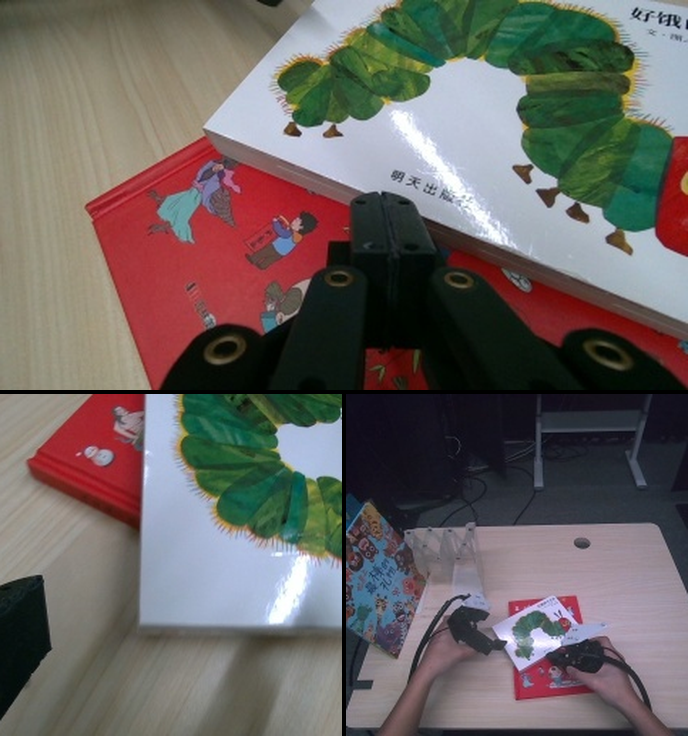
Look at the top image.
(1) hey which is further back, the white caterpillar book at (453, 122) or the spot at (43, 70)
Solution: spot at (43, 70)
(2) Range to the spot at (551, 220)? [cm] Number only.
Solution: 9.8
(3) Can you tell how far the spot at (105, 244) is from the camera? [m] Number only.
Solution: 0.125
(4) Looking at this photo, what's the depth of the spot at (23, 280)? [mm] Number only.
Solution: 129
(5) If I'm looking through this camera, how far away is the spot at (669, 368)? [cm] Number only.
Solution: 8.0
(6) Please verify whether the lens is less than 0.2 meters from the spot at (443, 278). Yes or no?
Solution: yes
